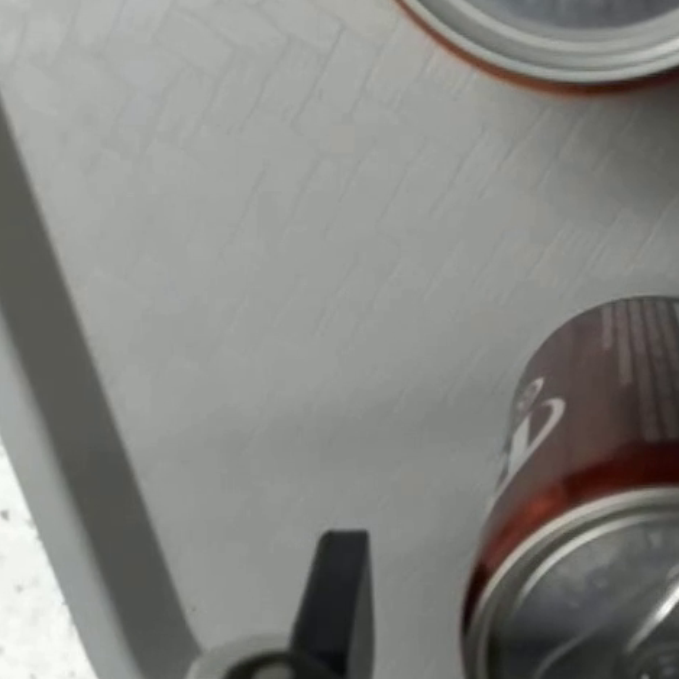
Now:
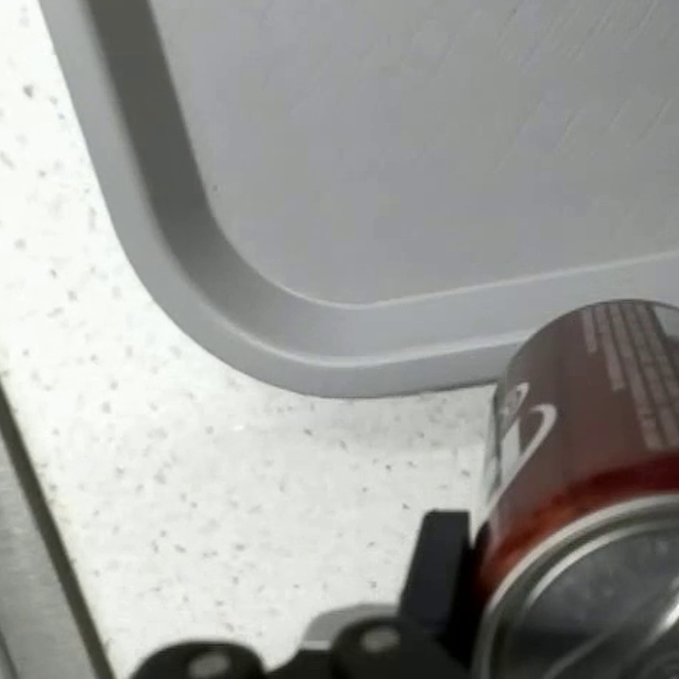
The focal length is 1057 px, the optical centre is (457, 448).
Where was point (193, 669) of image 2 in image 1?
on the gripper
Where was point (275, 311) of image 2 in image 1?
out of view
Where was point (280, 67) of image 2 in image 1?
[253, 504]
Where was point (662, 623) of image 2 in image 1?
moved
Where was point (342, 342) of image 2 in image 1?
out of view
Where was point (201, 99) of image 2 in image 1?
[175, 530]
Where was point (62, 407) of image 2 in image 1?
out of view
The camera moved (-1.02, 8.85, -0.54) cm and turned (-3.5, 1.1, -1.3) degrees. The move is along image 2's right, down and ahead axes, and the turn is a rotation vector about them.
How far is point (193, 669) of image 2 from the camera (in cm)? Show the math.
Match in image 1: it moves with the camera, so can't triangulate
Depth by eye: about 11.6 cm
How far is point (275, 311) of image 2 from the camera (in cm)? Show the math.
Match in image 1: out of view, so can't triangulate
Depth by eye: about 27.3 cm
